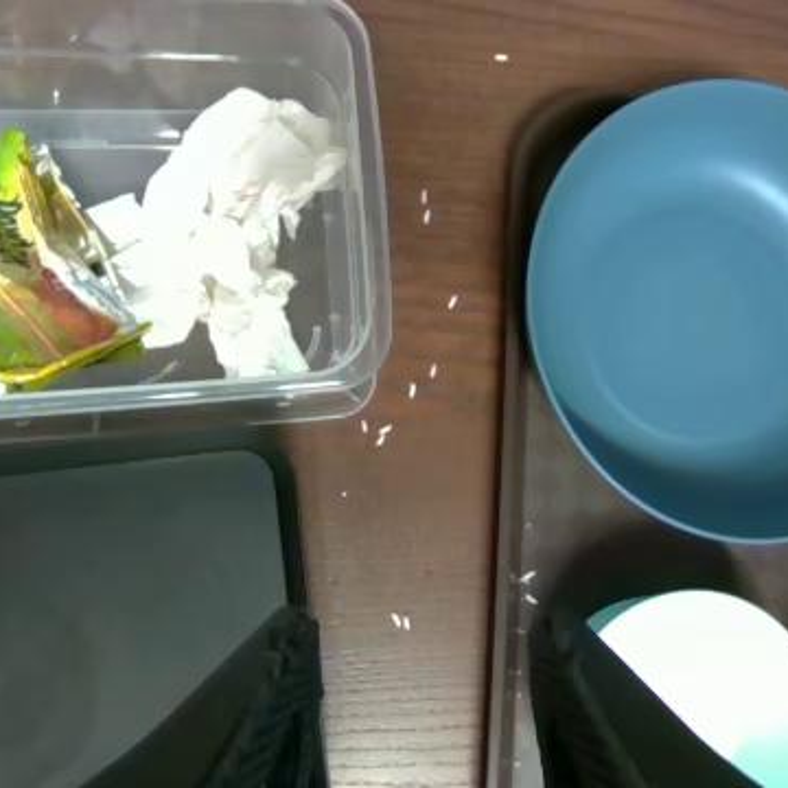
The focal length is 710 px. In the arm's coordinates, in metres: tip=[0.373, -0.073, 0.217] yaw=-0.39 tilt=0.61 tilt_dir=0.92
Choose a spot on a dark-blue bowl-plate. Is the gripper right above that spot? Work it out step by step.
Dark-blue bowl-plate: at (745, 307)
Going straight down, the gripper lands at: (327, 533)
Offset right in the image ≈ 0.202 m
Offset up in the image ≈ 0.111 m
Image right, in the arm's axes = (cos(yaw), sin(yaw)) = (cos(-0.39), sin(-0.39)) = (0.925, -0.380)
Image up, in the arm's axes = (-sin(yaw), cos(yaw)) = (0.380, 0.925)
Move = offset right × image right + offset up × image up = 0.202 × (0.925, -0.380) + 0.111 × (0.380, 0.925) = (0.229, 0.026) m
Goal = tip + move = (0.373, -0.073) + (0.229, 0.026) = (0.602, -0.047) m
Distance to move = √(0.229² + 0.026²) = 0.230 m
Lined up (within 0.02 m)? 0.230 ≥ 0.02, so no
